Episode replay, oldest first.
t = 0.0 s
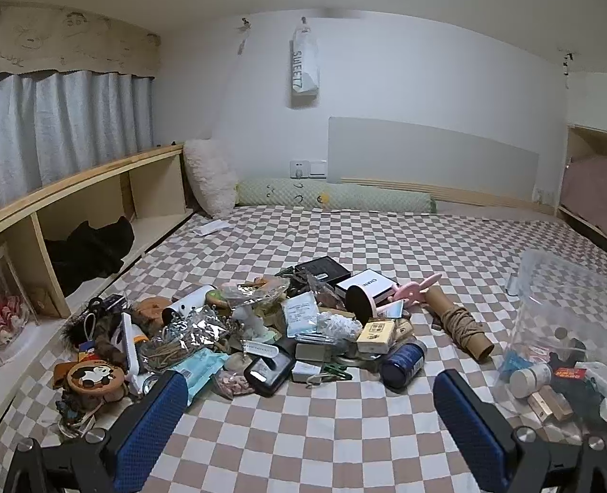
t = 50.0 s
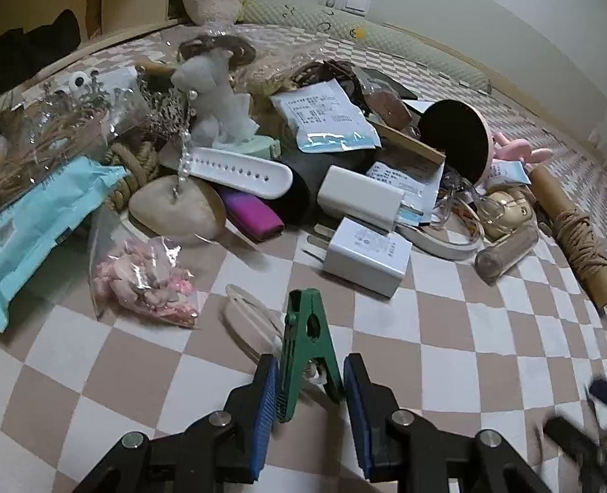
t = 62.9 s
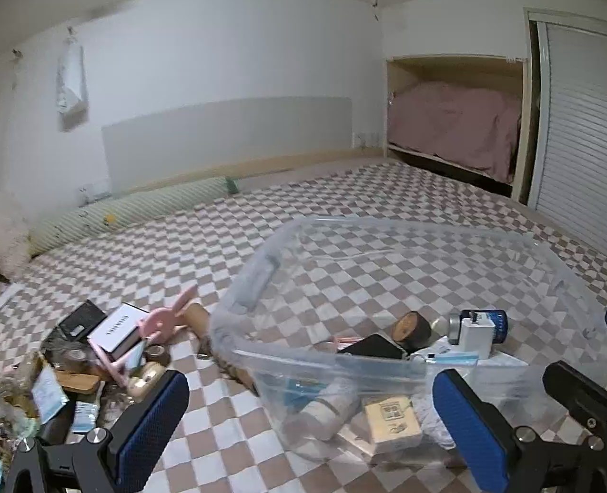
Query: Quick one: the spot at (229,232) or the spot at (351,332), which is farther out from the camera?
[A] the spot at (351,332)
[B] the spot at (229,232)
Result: B
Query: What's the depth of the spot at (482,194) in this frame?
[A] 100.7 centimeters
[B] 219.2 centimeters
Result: A
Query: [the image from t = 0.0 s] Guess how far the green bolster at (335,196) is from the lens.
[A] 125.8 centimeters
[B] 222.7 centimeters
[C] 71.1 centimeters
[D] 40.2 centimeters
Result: A
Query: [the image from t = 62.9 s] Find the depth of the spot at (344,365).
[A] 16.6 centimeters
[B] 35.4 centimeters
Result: A
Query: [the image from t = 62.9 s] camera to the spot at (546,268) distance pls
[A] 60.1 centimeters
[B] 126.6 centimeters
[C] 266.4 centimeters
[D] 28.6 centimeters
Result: D
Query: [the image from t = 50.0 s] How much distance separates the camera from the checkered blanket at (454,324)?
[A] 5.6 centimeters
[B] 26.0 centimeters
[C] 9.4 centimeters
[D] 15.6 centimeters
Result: D
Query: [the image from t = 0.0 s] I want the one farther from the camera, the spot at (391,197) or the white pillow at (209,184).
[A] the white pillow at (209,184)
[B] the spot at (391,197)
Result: B
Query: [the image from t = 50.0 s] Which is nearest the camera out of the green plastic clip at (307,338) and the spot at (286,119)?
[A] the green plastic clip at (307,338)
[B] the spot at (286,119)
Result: A
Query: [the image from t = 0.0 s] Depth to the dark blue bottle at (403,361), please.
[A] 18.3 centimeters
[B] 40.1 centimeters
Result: B
